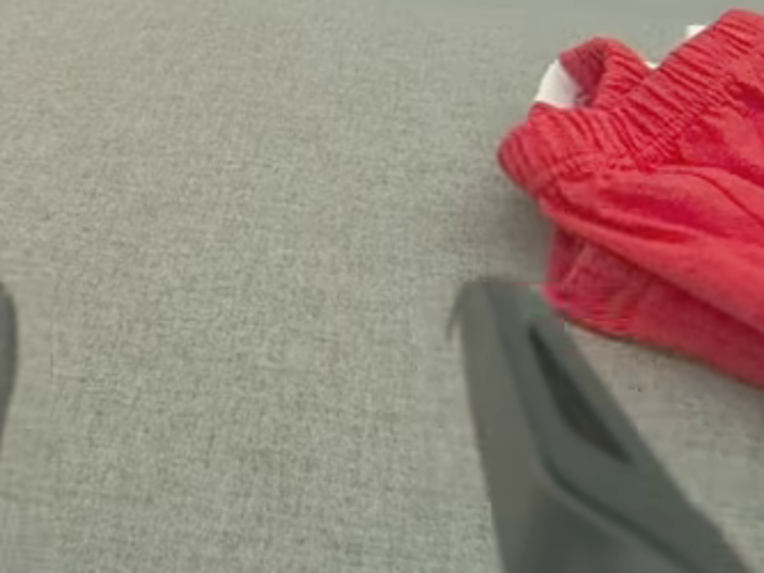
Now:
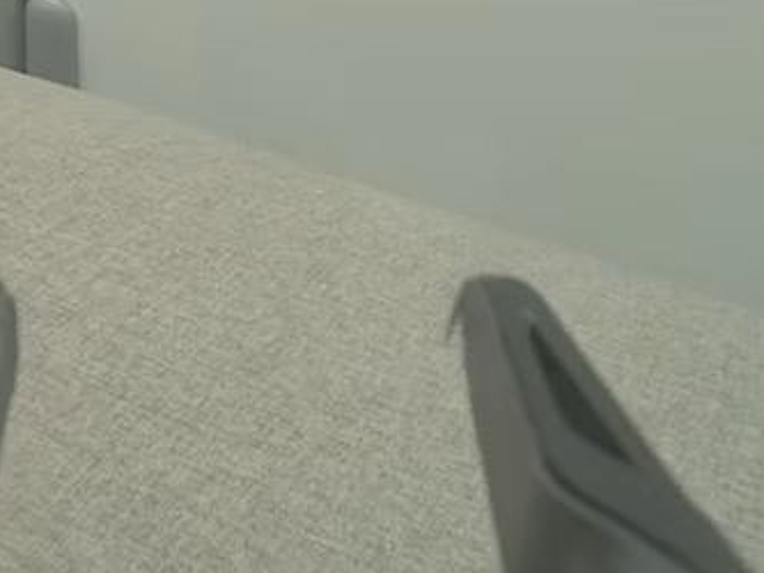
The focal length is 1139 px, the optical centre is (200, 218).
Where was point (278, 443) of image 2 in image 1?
out of view
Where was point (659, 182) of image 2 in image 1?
out of view
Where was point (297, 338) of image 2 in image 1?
out of view
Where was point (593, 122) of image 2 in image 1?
out of view
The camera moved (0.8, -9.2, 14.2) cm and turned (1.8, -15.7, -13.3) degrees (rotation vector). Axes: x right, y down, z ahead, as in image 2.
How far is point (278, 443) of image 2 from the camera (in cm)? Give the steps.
In image 1: out of view, so can't triangulate
Estimated depth: about 23.2 cm
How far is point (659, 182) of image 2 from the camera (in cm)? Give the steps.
In image 1: out of view, so can't triangulate
Estimated depth: about 57.1 cm
